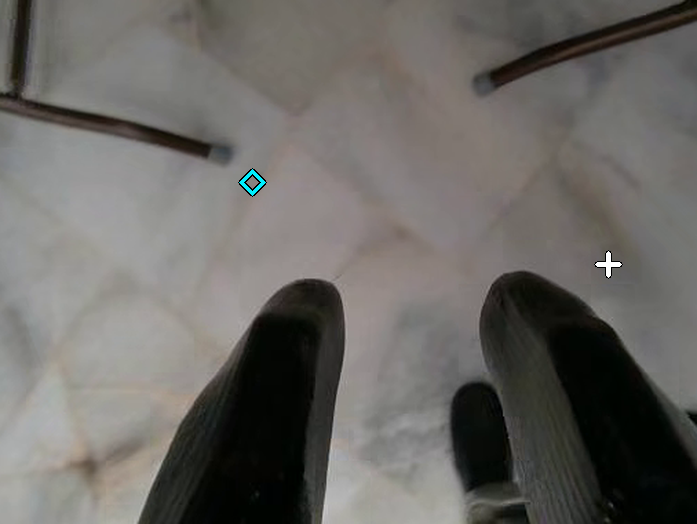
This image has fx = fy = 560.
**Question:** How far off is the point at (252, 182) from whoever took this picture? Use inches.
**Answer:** 28.5 in

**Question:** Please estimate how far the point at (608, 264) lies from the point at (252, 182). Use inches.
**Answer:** 17.5 in

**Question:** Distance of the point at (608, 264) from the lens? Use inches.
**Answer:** 25.3 in

